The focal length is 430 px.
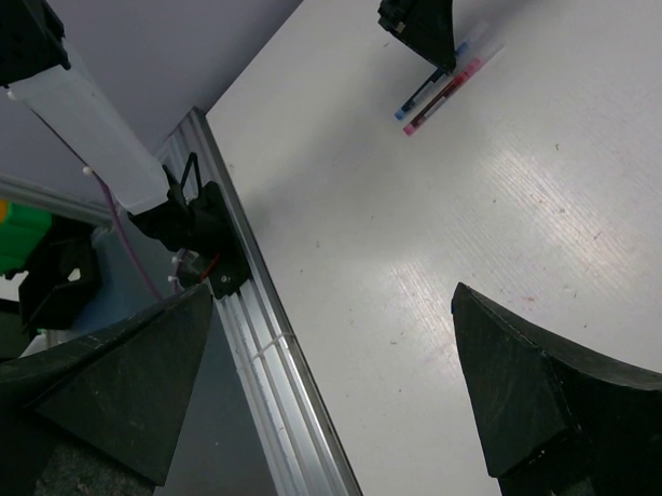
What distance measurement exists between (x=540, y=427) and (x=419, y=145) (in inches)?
17.32

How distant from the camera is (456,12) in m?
0.503

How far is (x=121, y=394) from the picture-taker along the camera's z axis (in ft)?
0.306

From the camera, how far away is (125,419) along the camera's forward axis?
0.313ft

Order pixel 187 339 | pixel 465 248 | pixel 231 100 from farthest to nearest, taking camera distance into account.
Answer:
pixel 231 100, pixel 465 248, pixel 187 339

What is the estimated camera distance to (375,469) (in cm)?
42.8

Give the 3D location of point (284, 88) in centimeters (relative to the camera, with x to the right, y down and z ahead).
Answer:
(-7.4, -25.0, 66.5)

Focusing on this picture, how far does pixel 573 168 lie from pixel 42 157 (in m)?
0.819

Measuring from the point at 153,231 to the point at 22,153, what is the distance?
1.212 feet

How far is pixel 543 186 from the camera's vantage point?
395mm

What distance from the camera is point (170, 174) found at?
564mm

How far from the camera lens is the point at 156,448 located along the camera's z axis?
4.35 inches

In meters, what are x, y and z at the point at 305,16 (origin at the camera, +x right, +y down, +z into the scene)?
(-0.041, -0.374, 0.678)

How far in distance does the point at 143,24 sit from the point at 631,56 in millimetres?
661

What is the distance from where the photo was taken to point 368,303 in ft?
1.574

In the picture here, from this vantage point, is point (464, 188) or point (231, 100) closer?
point (464, 188)

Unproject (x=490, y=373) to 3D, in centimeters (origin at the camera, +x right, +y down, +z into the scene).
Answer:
(4.2, 3.3, 11.1)

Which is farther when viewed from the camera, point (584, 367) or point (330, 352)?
point (330, 352)

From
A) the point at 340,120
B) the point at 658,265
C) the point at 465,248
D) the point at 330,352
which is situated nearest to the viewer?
the point at 658,265

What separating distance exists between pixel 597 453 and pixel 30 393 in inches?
3.49

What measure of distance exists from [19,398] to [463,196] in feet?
1.399

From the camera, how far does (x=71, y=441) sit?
0.077 m

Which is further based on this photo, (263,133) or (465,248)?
(263,133)
